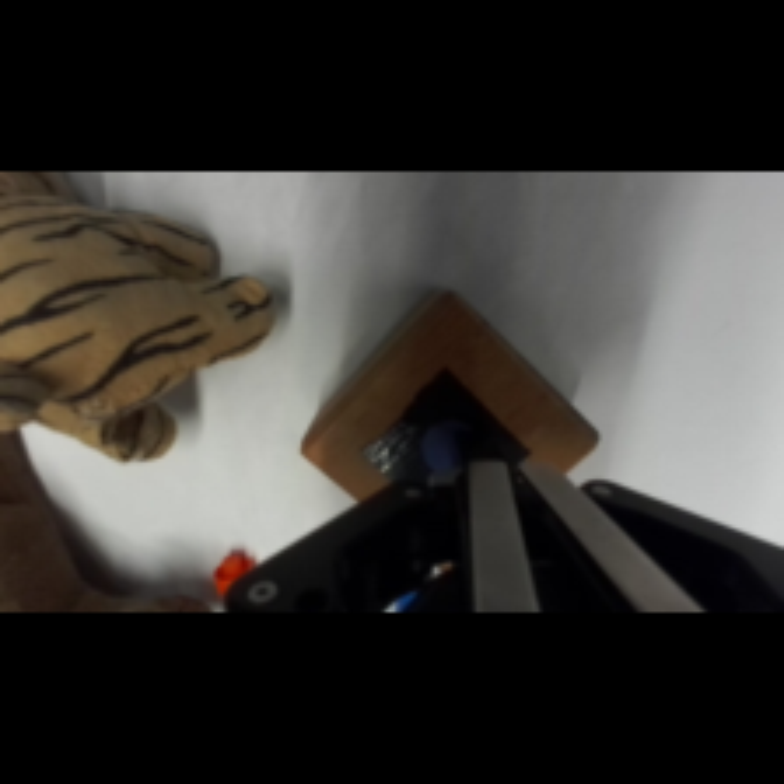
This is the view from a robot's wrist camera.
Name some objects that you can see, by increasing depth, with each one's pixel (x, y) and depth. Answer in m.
1. tiger plush toy: [103, 313]; 0.127 m
2. brown wooden box: [446, 334]; 0.156 m
3. brown plush toy: [36, 572]; 0.192 m
4. red-orange object: [239, 565]; 0.220 m

